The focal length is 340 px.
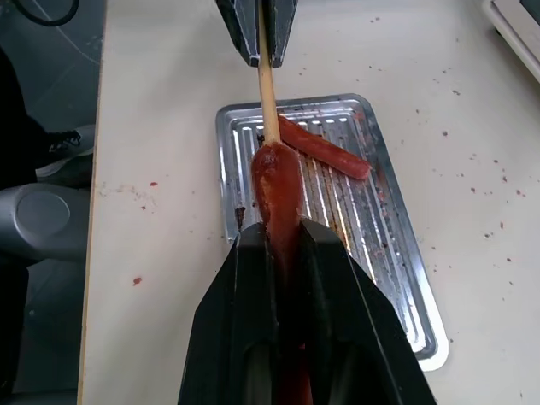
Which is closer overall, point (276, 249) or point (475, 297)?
point (276, 249)

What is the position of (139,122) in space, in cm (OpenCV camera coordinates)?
(-11.2, -6.9, 28.8)

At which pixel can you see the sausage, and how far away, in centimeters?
(277, 190), 8.8 centimeters

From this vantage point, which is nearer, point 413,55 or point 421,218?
point 421,218

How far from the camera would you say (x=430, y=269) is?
0.816 feet

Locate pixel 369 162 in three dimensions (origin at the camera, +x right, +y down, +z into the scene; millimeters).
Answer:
(79, -32, 269)

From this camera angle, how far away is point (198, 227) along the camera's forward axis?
0.250 metres

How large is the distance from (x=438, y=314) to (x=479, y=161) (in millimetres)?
143

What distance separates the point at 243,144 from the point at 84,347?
7.21 inches

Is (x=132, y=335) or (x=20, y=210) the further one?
(x=20, y=210)

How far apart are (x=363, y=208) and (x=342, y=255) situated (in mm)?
194

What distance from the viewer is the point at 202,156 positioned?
274 millimetres

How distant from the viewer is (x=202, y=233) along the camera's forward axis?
0.248 meters

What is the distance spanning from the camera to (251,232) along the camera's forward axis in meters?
0.087

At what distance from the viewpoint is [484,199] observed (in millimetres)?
275

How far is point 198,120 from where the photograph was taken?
0.288 m

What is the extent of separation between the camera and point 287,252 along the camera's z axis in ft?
0.274

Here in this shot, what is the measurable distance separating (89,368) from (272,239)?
0.194 metres
